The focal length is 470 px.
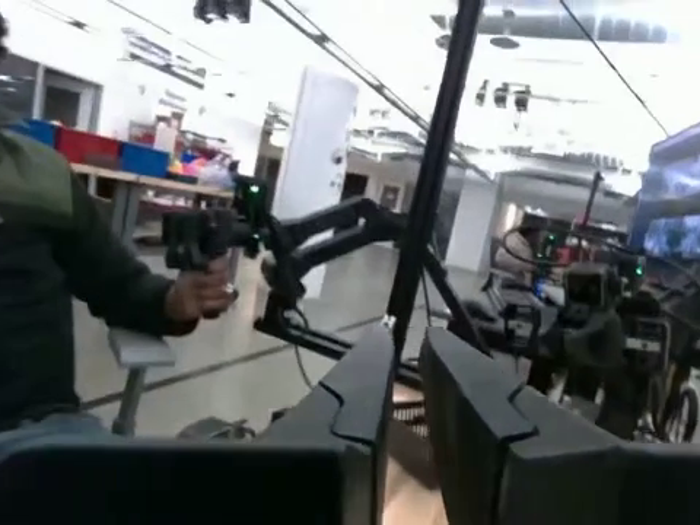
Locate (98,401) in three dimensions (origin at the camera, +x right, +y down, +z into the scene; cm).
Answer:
(-118.6, 65.8, 224.8)

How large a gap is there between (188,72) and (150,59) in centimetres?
40.0

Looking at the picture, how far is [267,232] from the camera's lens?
0.852 metres

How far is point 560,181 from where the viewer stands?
483.0 cm

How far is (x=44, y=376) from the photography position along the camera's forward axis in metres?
0.754

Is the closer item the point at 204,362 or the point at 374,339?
the point at 374,339

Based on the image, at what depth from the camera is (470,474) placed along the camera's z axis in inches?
2.90

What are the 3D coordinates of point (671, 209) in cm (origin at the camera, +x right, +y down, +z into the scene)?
(90.0, -14.9, 129.2)

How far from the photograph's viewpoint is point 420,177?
77.7cm

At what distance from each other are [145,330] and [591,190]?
489.6cm

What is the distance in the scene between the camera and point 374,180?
5.348 metres

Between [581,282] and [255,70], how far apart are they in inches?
204.74

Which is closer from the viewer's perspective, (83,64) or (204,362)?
(204,362)

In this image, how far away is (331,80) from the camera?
4.501m

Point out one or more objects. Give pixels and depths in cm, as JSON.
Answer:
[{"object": "person", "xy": [13, 321], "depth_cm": 71.4}]

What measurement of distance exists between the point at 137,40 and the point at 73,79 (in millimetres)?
763

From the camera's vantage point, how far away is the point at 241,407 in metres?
2.486

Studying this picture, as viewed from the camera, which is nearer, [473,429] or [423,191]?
[473,429]
